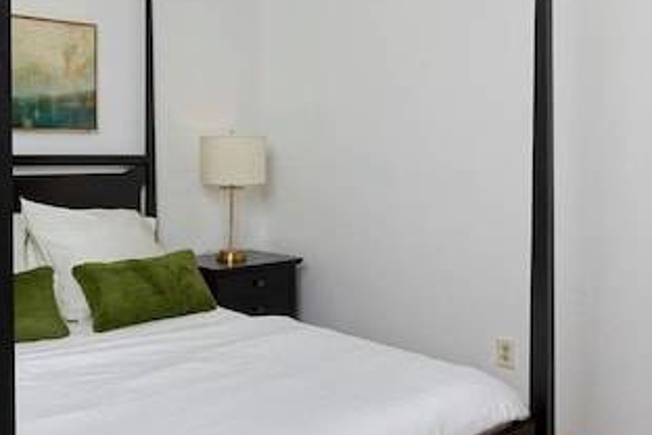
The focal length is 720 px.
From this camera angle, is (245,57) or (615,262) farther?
(245,57)

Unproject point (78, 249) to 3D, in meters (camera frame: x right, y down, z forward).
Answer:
(-1.02, 0.14, 2.87)

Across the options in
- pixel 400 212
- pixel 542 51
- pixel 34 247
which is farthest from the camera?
pixel 400 212

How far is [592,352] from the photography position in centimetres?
302

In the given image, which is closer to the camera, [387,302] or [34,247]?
[34,247]

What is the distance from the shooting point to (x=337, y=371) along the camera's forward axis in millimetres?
2141

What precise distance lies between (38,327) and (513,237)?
196 cm

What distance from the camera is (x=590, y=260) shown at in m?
3.00

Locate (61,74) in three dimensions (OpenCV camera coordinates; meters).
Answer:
(-1.28, -0.69, 3.31)

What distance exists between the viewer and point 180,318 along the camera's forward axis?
282cm

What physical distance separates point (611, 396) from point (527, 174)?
900 mm

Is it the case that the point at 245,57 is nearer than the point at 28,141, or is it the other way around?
the point at 28,141

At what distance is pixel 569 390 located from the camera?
10.2 feet

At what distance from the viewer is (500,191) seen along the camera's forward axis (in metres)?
3.23

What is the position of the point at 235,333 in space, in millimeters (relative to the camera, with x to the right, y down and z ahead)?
(-320, 398, 2504)

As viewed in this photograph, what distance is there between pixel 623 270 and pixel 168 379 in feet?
5.96

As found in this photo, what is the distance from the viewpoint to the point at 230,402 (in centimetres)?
183

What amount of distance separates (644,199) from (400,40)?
132 cm

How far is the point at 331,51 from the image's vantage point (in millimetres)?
3867

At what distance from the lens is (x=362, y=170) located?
3768 mm

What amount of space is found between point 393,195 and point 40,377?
2.10 m

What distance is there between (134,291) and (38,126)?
1088mm

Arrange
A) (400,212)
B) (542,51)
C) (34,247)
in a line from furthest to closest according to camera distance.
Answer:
(400,212) > (34,247) > (542,51)
